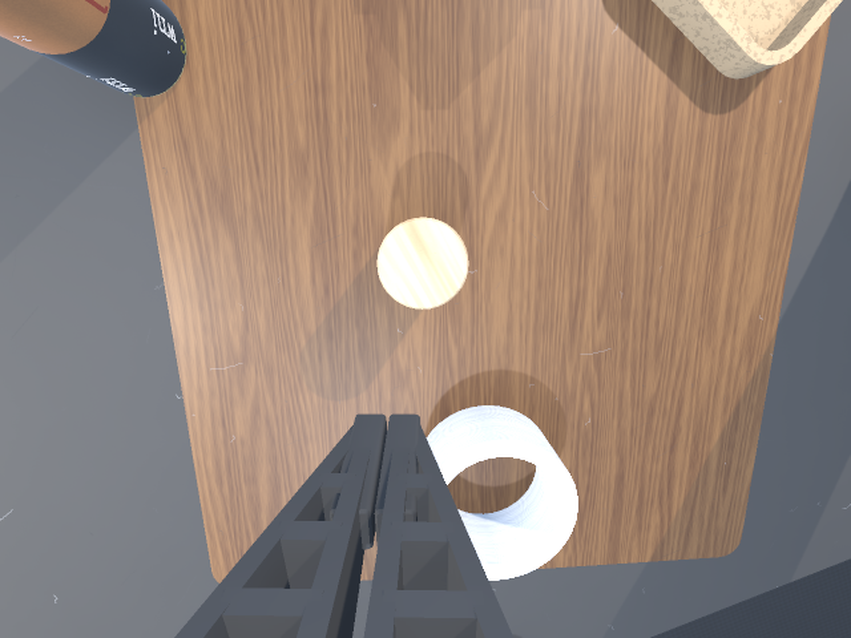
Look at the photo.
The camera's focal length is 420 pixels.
[INFO] fingertips to the roll of tape near (529,517) (cm): 23.3
[INFO] required lateral move for the point at (3,134): left
[INFO] closer to gripper tips (the cylinder near (422,263), the point at (0,83)): cylinder near (422,263)
[INFO] the point at (23,95) horizontal offset from tool tip (cm; count right as positive): -21.8
[INFO] the point at (23,95) forward offset from the jaw tips along the gripper's axis (cm): 18.1
